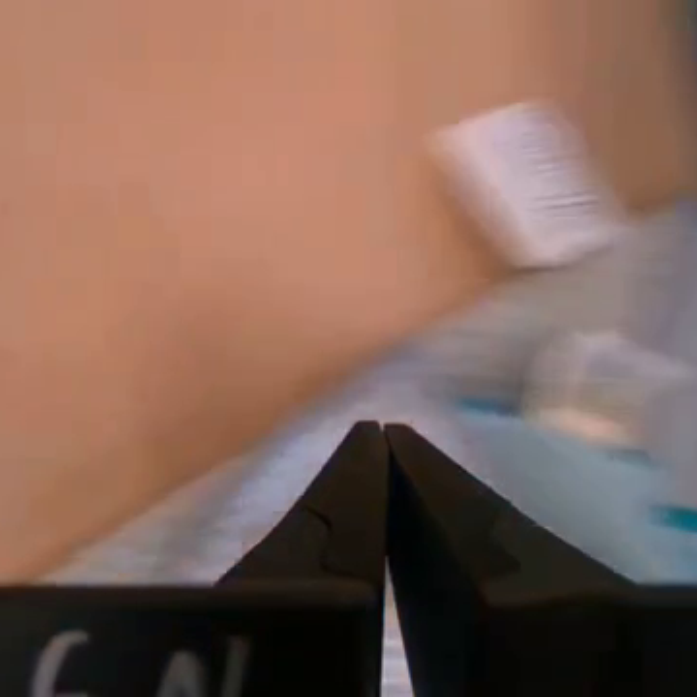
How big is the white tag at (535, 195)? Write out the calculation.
Actual span ≈ 5.0 cm
Edges: (489, 112), (572, 261)
Apparent span = √((572 − 489)² + (261 − 112)²) = 171 px
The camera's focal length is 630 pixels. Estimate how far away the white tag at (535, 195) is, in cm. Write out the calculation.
Depth = focal length × actual span ÷ apparent span = 630 × 5.0 ÷ 171 = 18.4 cm
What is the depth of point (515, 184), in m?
0.185
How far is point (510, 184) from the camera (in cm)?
18.4
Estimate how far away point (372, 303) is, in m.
0.181
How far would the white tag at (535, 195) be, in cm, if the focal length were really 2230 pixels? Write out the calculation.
Depth = focal length × actual span ÷ apparent span = 2230 × 5.0 ÷ 171 = 65.2 cm
